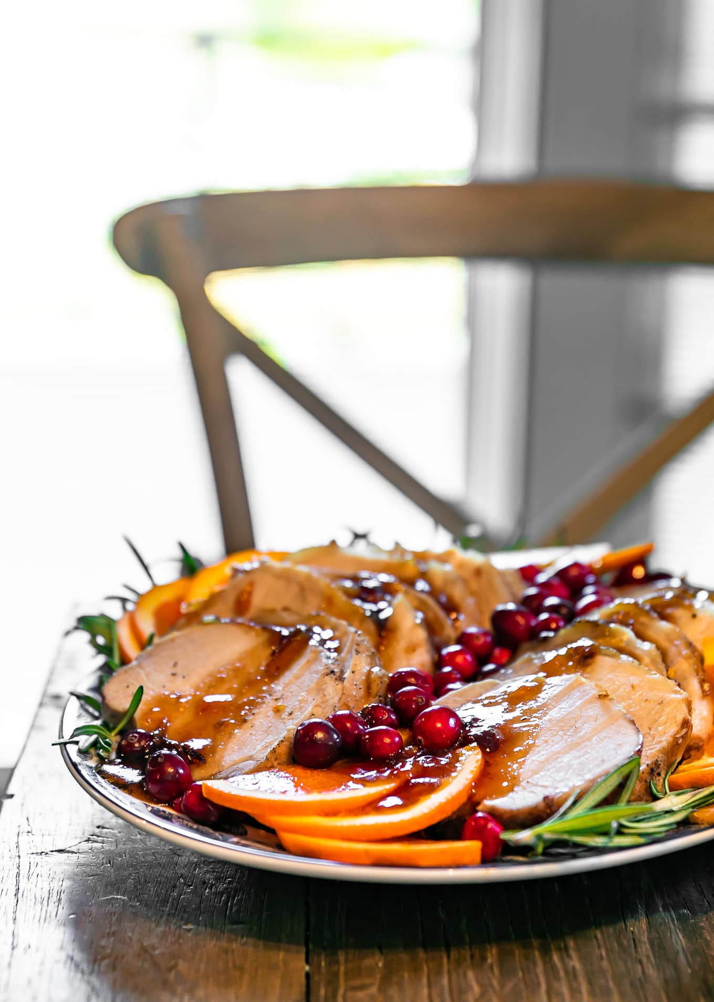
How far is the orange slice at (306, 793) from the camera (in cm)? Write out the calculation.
Edges: (201, 789), (409, 775)
True span ≈ 7.1 cm
Span in pixels = √((409 - 201)² + (789 - 775)²) = 208 px
Focal length ≈ 2600 px
Distance from the camera = focal length × true span / span in pixels = 2600 × 7.1 / 208 = 88.8 cm
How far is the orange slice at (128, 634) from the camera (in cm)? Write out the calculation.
Edges: (122, 616), (135, 658)
True span ≈ 1.8 cm
Span in pixels = √((135 - 122)² + (658 - 616)²) = 44 px
Distance from the camera = focal length × true span / span in pixels = 2600 × 1.8 / 44 = 106.4 cm
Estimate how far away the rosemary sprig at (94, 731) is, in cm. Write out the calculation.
Edges: (137, 688), (112, 757)
True span ≈ 2.7 cm
Span in pixels = √((137 - 112)² + (757 - 688)²) = 73 px
Distance from the camera = focal length × true span / span in pixels = 2600 × 2.7 / 73 = 96.2 cm
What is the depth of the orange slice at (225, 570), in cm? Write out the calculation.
Edges: (182, 606), (283, 552)
True span ≈ 4.9 cm
Span in pixels = √((283 - 182)² + (606 - 552)²) = 115 px
Distance from the camera = focal length × true span / span in pixels = 2600 × 4.9 / 115 = 110.8 cm
